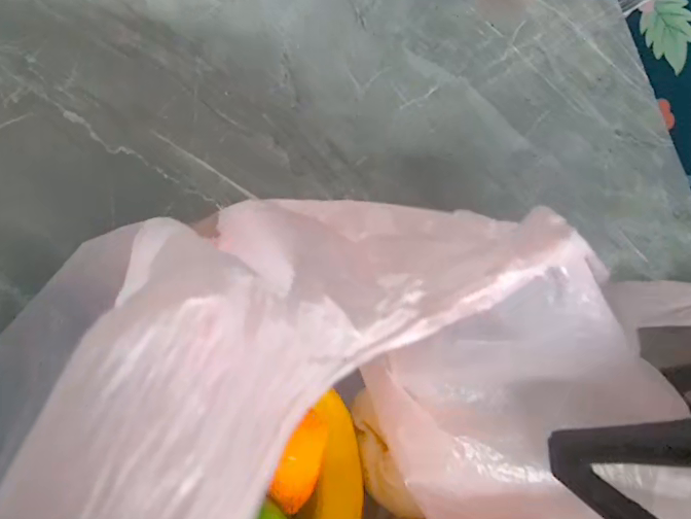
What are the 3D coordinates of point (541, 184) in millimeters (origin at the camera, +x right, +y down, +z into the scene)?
(140, -55, 555)

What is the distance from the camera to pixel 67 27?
324 millimetres

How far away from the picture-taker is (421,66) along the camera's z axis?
0.503 metres

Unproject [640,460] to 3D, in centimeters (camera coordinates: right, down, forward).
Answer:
(8.9, 5.8, 24.9)

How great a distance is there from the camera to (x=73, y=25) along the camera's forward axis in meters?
0.326

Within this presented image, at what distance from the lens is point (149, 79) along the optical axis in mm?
349

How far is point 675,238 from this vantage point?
0.659 m

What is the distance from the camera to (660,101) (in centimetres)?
78.6

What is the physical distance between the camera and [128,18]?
35.0 cm

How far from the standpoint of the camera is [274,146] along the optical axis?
0.394 metres

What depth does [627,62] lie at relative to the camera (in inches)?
28.08

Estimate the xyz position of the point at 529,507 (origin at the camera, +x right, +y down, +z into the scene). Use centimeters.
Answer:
(6.3, 8.4, 28.3)
